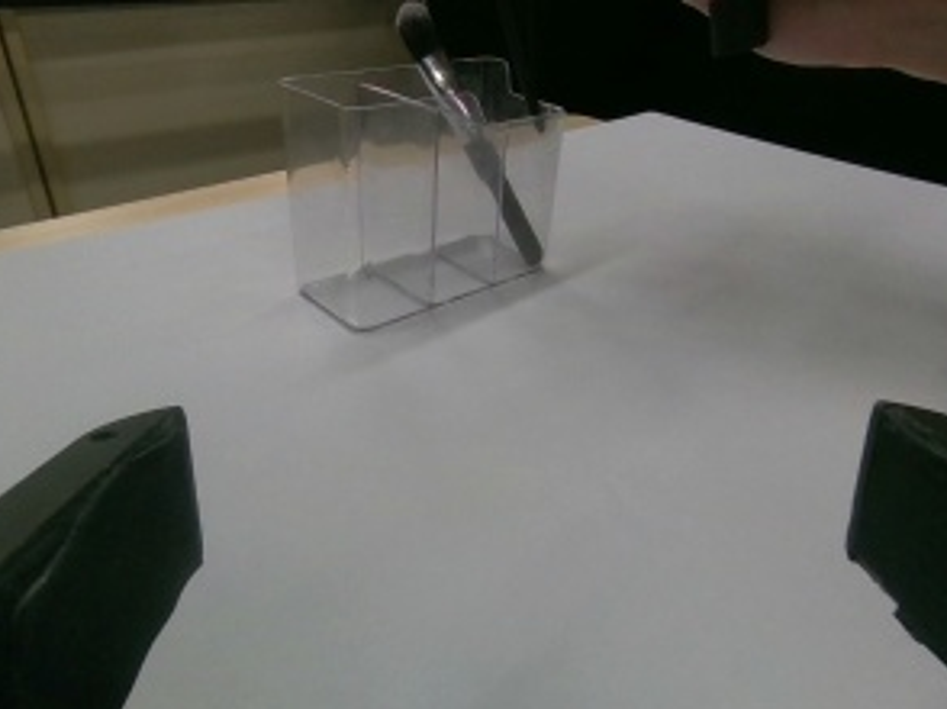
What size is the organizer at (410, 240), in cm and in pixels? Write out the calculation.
Actual size ≈ 13.2 cm
Opposite edges: (292, 207), (554, 180)
Size in the image = sqrt((554 - 292)^2 + (207 - 180)^2) = 263 px
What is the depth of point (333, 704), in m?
0.176
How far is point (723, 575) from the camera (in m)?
0.216
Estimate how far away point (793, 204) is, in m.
0.497
